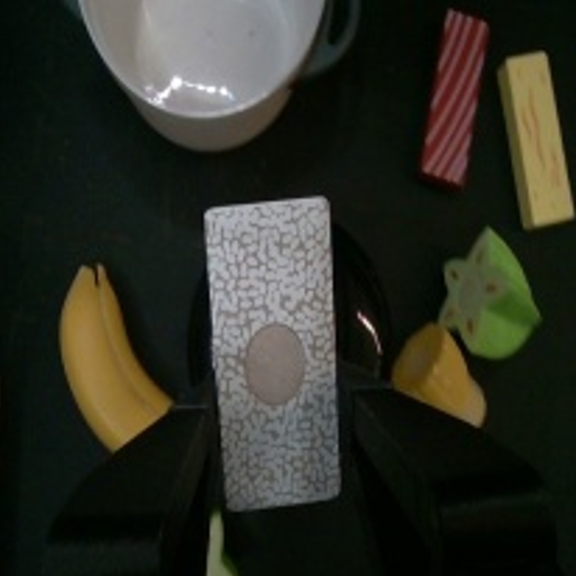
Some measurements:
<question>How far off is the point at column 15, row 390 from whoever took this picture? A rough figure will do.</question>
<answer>25 centimetres</answer>
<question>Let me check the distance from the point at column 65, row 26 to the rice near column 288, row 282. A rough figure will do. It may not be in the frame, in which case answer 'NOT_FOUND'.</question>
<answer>NOT_FOUND</answer>
